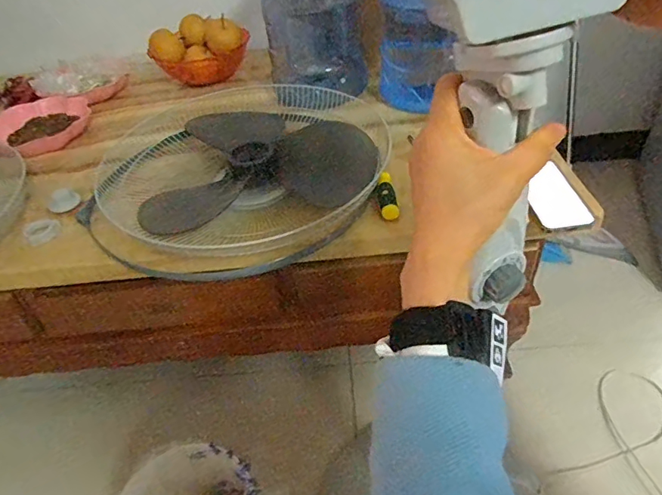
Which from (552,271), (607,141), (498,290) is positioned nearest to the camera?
(498,290)

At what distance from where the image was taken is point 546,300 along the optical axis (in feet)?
3.599

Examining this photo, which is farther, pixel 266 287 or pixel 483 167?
pixel 266 287

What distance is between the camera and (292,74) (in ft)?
3.165

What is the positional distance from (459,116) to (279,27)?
0.724 m

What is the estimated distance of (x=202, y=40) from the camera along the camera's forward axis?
1067mm

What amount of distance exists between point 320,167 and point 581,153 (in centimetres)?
96.5

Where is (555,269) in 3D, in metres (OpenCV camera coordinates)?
(0.564, 0.056, 1.188)

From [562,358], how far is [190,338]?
76.5 cm

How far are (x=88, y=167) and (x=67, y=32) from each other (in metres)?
1.012

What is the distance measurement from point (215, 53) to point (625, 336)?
1092mm

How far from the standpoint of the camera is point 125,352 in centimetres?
86.5

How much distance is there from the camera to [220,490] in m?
0.832

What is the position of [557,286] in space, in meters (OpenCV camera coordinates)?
(0.540, 0.093, 1.131)

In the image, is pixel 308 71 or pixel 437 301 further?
pixel 308 71

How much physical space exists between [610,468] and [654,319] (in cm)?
38.2

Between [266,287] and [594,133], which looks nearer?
[266,287]

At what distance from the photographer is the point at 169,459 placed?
78.5 cm

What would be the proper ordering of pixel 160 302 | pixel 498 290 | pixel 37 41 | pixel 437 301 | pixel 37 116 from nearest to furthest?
1. pixel 437 301
2. pixel 498 290
3. pixel 160 302
4. pixel 37 116
5. pixel 37 41

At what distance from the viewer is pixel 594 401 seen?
0.941 m

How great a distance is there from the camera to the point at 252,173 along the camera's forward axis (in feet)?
2.394

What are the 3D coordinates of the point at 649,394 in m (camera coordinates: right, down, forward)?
(0.637, 0.294, 0.948)

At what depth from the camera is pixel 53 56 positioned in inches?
61.19
